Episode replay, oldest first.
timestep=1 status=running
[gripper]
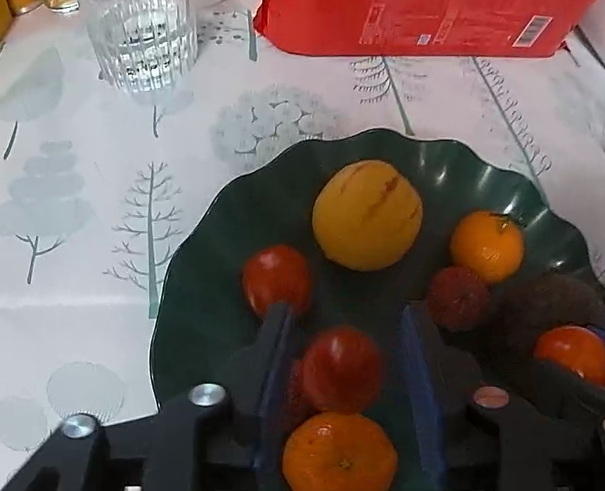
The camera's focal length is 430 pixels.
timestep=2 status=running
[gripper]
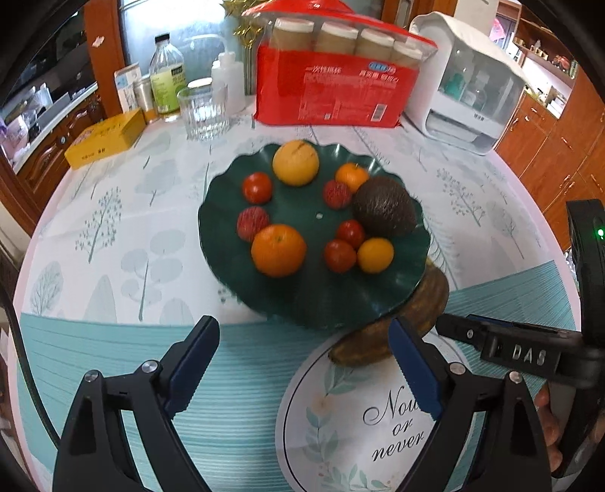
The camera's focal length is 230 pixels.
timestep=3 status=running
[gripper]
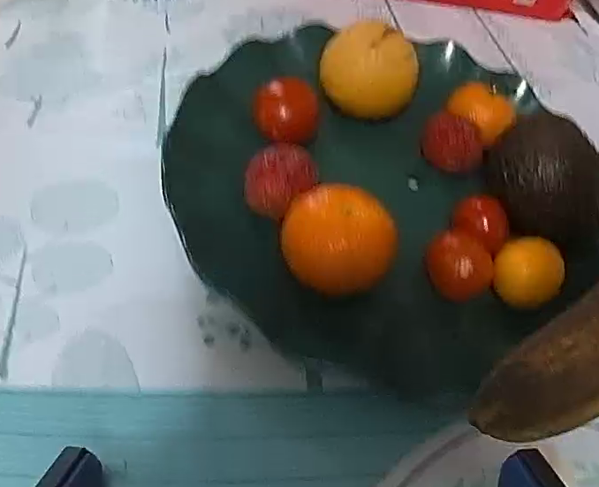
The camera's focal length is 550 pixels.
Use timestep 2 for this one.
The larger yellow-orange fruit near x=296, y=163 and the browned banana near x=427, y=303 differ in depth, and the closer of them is the browned banana.
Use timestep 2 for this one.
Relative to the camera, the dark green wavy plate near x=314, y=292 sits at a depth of 20.1cm.
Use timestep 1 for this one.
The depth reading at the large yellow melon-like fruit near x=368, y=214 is 18.5cm.
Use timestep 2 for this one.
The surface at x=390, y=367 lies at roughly 17.7cm from the camera.
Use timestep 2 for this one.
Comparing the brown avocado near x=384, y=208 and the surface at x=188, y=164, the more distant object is the surface at x=188, y=164.
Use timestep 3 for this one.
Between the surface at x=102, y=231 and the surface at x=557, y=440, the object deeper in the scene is the surface at x=102, y=231.
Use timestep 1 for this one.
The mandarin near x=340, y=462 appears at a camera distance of 15.1cm.
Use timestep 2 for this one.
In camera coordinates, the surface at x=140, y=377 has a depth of 6.1cm.
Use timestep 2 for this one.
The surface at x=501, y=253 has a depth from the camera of 25.9cm.
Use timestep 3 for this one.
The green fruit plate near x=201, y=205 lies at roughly 23.0cm from the camera.
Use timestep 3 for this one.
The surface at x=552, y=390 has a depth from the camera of 13.3cm.
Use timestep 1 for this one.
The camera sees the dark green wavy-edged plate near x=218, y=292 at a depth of 20.1cm.
